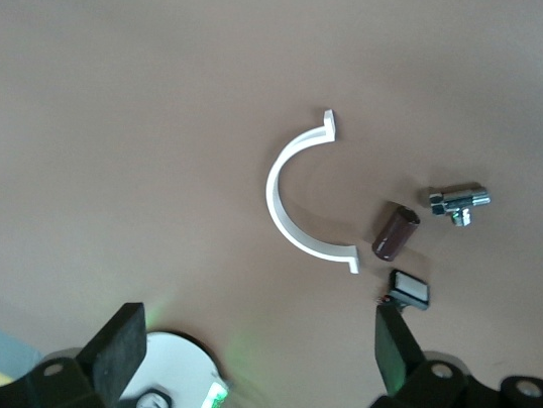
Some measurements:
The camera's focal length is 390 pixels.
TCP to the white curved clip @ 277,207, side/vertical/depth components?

0.1 centimetres right, 0.1 centimetres up, 30.2 centimetres forward

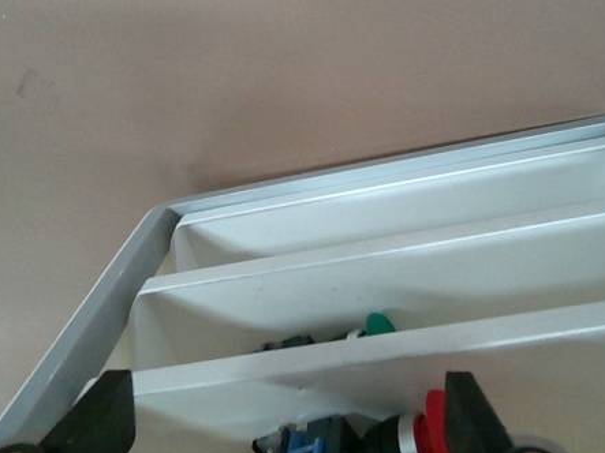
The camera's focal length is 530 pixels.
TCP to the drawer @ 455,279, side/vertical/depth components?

7.0 centimetres right, 2.1 centimetres up, 7.5 centimetres forward

